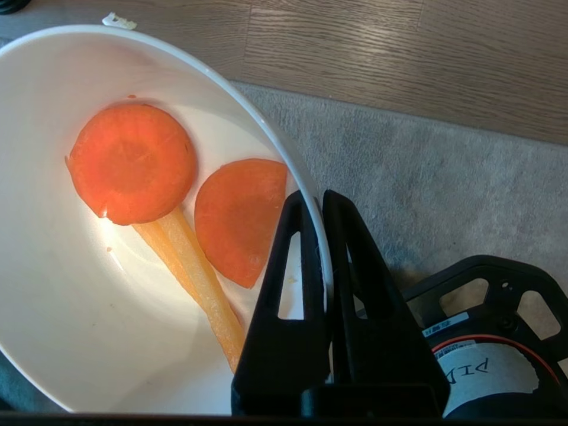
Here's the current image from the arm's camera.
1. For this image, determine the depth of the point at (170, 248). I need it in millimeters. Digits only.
144
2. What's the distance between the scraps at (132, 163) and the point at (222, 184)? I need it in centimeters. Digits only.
3.2
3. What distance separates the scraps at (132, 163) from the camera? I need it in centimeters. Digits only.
13.6
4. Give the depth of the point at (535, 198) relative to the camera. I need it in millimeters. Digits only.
690
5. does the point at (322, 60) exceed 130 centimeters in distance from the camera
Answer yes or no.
no
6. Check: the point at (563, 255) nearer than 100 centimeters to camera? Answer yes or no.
yes
